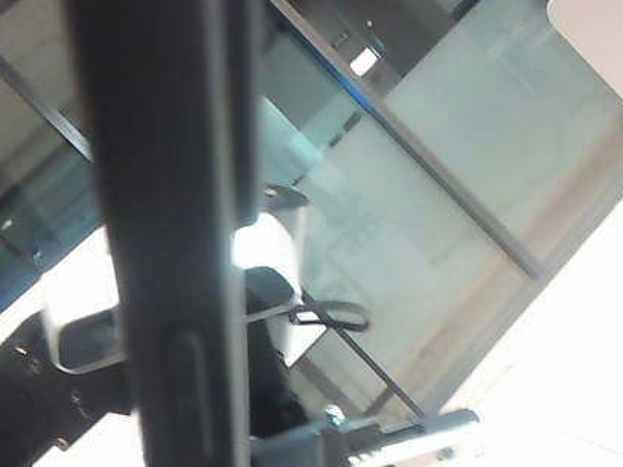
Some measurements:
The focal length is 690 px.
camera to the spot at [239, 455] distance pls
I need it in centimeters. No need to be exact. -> 7 centimeters
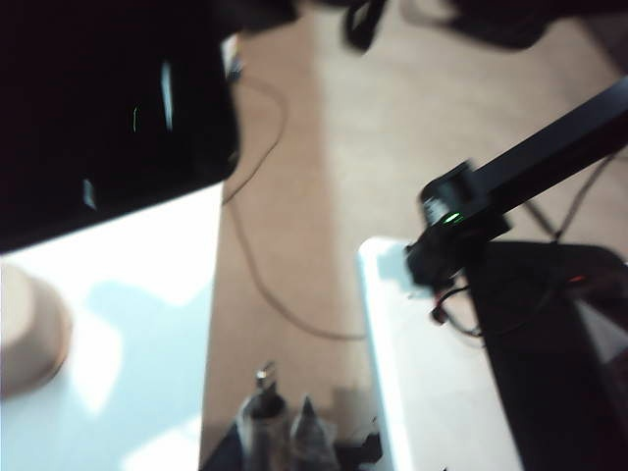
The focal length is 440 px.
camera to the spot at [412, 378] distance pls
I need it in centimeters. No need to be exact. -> 47 centimeters
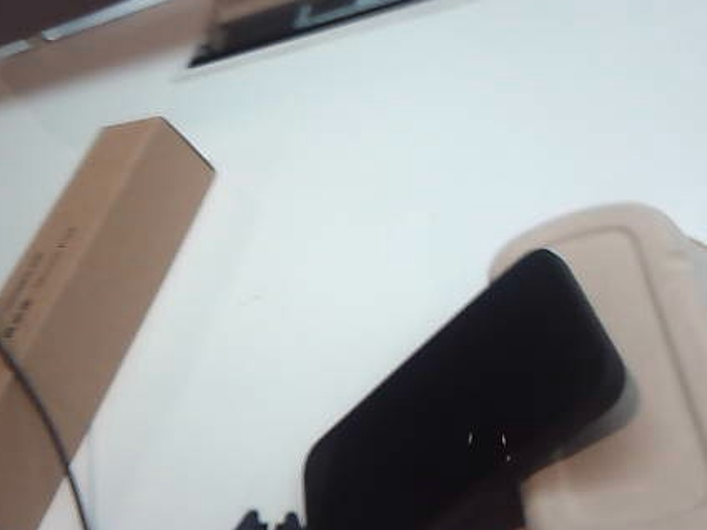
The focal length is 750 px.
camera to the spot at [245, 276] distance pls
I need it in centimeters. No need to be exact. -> 51 centimeters
